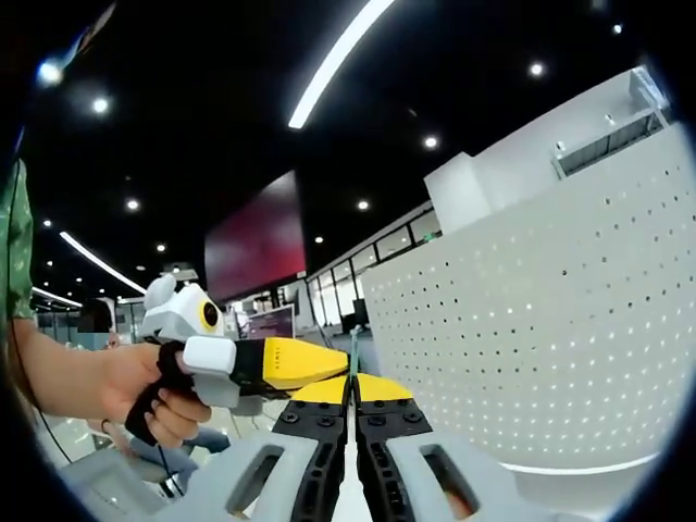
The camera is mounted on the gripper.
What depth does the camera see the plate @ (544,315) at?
~180 mm.

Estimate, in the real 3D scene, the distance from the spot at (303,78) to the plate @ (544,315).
~2362 mm.

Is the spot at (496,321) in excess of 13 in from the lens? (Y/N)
N.

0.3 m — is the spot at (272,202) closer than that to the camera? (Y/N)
N.

